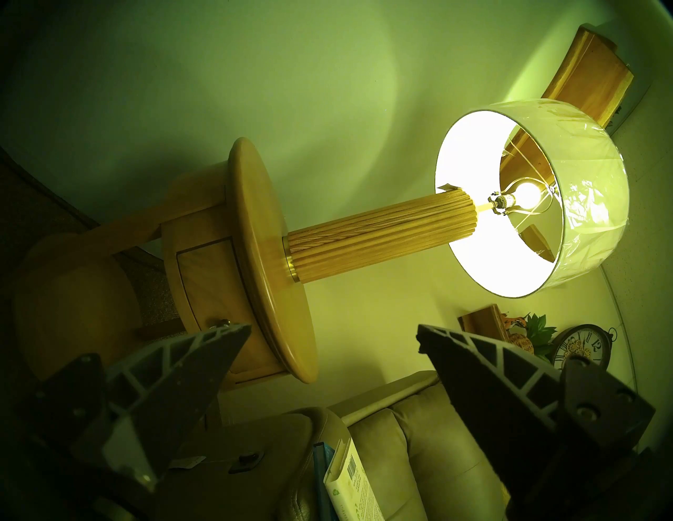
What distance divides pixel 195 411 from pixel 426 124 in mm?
902

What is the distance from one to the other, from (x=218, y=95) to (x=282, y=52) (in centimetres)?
16.9

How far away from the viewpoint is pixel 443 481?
0.617 meters

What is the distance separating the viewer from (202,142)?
615mm

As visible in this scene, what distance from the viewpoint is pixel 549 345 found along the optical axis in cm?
109.9

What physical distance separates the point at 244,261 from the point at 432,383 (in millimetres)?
829

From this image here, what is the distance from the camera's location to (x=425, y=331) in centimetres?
10.3

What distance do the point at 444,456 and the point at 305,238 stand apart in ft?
2.380

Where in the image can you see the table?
(269, 255)

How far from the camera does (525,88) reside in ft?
2.232

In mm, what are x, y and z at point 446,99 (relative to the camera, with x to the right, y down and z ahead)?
(327, -466, 686)

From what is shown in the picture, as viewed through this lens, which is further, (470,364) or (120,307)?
(120,307)

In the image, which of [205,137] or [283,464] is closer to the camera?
[283,464]

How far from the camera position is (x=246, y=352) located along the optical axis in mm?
350

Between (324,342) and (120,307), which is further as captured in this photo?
(324,342)

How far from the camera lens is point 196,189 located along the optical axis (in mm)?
345

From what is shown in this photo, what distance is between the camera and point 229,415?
1150 mm

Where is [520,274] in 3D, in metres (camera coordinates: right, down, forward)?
(0.497, 0.041, 0.636)
